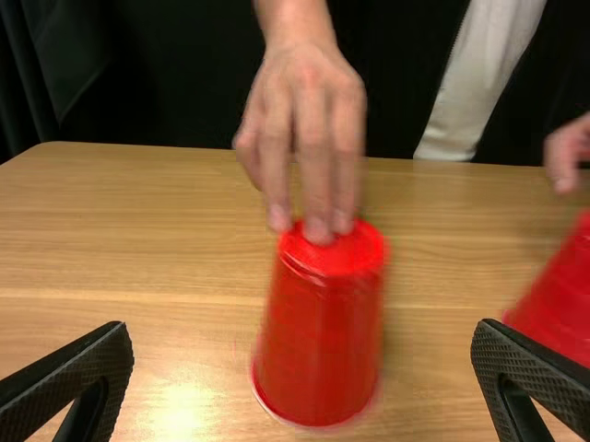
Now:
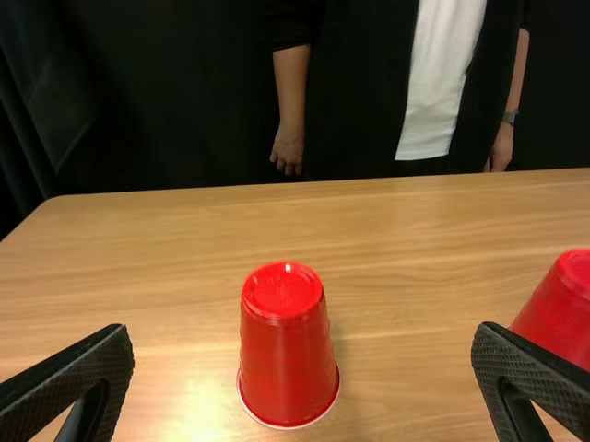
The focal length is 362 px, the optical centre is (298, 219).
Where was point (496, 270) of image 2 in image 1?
[530, 256]
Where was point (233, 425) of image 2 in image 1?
[215, 385]
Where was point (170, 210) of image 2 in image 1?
[171, 165]
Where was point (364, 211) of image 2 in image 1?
[382, 186]
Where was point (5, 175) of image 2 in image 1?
[1, 116]
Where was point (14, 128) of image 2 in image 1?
[16, 66]
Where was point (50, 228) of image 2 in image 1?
[39, 169]
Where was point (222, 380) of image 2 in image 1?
[208, 335]
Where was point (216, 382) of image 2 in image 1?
[200, 336]
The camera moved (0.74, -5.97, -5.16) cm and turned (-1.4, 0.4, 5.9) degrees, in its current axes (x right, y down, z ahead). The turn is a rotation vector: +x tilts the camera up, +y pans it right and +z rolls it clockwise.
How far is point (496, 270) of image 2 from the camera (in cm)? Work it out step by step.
In image 1: (530, 256)
Lens distortion: small
With the camera's turn undone = (530, 256) rotated by (1.4, -0.4, -5.9) degrees = (528, 223)
Disparity in y = 223 - 270 = -47 px
Pixels from centre = 223 - 219 = 4 px
Depth = (focal length * move down - pixels from centre * move ahead) / disparity = (362 * (-5.97) - 4 * (-5.16)) / (-47) = (-2161.14 - (-20.64)) / (-47) = -2140.5 / (-47) = 45.5 cm
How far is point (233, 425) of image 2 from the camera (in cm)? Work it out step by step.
In image 1: (215, 385)
Lens distortion: small
With the camera's turn undone = (215, 385) rotated by (1.4, -0.4, -5.9) degrees = (230, 382)
Disparity in y = 382 - 425 = -43 px
Pixels from centre = 382 - 219 = 163 px
Depth = (focal length * move down - pixels from centre * move ahead) / disparity = (362 * (-5.97) - 163 * (-5.16)) / (-43) = (-2161.14 - (-841.08)) / (-43) = -1320.06 / (-43) = 30.7 cm
